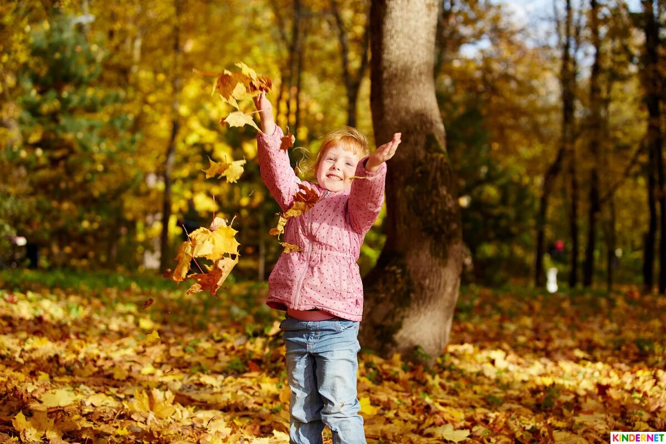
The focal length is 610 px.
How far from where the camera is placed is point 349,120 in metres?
13.0

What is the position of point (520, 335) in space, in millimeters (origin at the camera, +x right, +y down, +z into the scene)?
(2013, 1220, 6590)

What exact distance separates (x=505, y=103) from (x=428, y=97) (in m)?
13.4

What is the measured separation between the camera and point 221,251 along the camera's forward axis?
264 cm

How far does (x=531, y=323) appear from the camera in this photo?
7223 mm

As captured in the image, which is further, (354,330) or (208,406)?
(208,406)

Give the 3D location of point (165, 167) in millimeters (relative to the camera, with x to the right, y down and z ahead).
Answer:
(-4506, -1467, 16453)

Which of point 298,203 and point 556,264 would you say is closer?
point 298,203

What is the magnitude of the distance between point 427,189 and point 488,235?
14.8 metres

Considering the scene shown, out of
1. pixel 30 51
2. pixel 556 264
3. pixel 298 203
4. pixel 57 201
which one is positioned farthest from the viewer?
pixel 556 264

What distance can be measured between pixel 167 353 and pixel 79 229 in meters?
10.3

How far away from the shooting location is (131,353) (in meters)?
4.86

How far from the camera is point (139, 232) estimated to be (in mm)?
20766

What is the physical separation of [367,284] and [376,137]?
1.24m

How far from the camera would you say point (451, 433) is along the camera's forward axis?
3418 mm

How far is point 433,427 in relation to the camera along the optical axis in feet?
11.6

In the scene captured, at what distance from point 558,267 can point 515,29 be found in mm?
20909

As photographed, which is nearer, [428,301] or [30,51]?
[428,301]

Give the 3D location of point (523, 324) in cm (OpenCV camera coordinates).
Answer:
(220, 118, 707)

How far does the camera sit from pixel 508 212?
18953mm

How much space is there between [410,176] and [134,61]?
43.0ft

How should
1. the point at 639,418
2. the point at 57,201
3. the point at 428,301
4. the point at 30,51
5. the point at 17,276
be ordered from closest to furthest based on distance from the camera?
1. the point at 639,418
2. the point at 428,301
3. the point at 17,276
4. the point at 30,51
5. the point at 57,201

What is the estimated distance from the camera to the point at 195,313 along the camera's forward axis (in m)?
6.89
